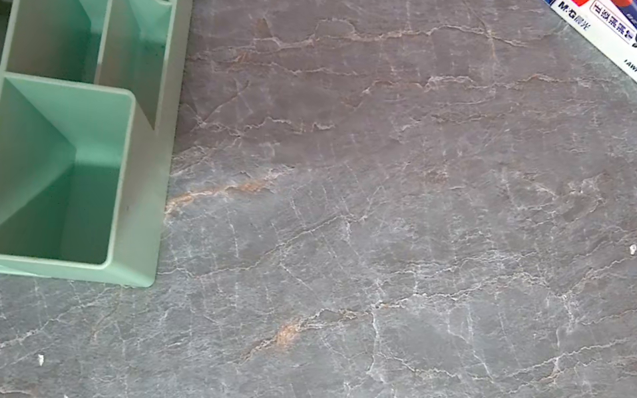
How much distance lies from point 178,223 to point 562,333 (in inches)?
11.19

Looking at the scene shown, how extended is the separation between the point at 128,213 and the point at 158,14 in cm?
13.4

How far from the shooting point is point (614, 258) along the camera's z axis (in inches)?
13.32

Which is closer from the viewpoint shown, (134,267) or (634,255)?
(134,267)

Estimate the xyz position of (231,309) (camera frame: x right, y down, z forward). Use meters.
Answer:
(-0.058, 0.071, 0.296)

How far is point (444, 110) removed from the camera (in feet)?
1.15

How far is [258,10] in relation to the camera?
0.35 metres

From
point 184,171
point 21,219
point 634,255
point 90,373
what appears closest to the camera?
point 21,219

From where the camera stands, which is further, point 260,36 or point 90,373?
point 260,36

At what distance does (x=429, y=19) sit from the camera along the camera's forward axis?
370mm

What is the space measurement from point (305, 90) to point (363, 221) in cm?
10.0

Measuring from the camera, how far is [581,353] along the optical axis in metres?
0.32

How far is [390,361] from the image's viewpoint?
0.30 m

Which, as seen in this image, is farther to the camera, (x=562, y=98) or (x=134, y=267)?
(x=562, y=98)

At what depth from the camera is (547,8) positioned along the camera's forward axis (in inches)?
15.18

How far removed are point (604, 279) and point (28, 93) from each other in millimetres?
390

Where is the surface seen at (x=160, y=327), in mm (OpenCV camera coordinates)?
(-104, 80, 287)

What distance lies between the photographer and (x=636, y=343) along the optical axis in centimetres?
32.3

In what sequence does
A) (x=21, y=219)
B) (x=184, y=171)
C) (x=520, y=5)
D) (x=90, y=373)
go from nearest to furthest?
(x=21, y=219) < (x=90, y=373) < (x=184, y=171) < (x=520, y=5)

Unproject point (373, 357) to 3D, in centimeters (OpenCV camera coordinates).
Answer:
(3.7, 10.3, 29.8)

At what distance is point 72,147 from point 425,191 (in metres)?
0.24

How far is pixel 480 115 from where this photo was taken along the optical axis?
1.162 feet

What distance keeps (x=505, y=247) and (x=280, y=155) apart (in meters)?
0.18
